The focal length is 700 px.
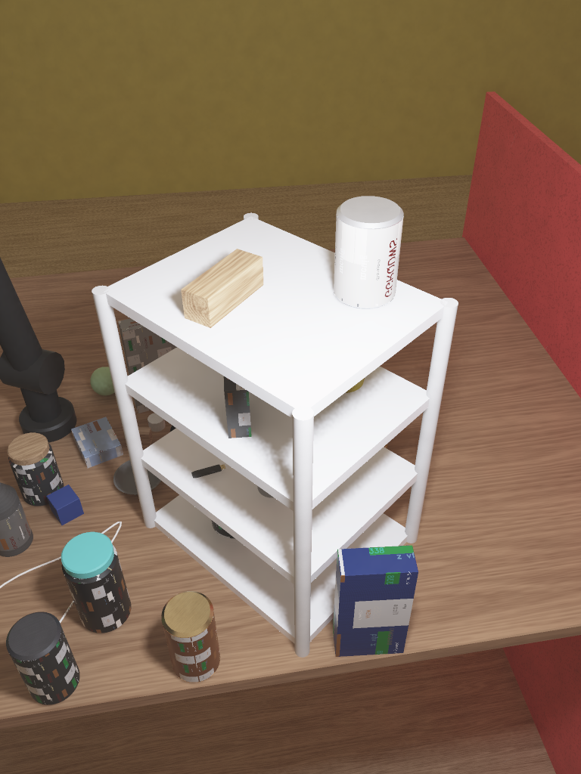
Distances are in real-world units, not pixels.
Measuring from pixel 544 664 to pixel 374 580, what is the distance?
3.435 feet

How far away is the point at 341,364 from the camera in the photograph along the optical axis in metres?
0.740

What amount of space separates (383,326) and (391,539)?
0.436 m

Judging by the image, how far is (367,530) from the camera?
1.110 meters

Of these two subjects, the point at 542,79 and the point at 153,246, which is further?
the point at 542,79

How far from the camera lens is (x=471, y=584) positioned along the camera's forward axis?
41.42 inches

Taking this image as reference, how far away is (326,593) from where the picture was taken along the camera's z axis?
3.361 ft

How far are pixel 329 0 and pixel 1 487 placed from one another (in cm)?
332.8

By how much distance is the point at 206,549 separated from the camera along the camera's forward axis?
1.086m

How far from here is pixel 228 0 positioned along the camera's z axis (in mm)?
3487

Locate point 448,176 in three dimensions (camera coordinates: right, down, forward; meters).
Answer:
(0.958, -1.273, 4.236)

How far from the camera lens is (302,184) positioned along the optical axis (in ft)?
13.648

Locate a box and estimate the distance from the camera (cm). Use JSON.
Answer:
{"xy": [373, 599], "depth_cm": 87.9}

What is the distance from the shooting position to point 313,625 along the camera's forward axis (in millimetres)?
986

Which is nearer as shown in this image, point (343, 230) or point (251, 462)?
point (343, 230)

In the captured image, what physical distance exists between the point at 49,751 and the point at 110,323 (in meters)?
1.340

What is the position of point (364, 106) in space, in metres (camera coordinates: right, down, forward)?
(0.411, -1.563, 3.909)

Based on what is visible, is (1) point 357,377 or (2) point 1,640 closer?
(1) point 357,377
